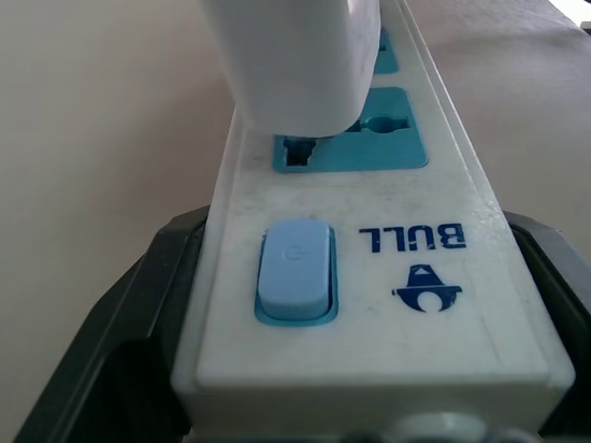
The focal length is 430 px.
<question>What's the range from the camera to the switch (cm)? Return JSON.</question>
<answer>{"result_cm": 6.6}</answer>
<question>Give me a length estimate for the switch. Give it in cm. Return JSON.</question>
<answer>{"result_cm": 1.7}</answer>
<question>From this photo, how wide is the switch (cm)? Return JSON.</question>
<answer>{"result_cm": 1.1}</answer>
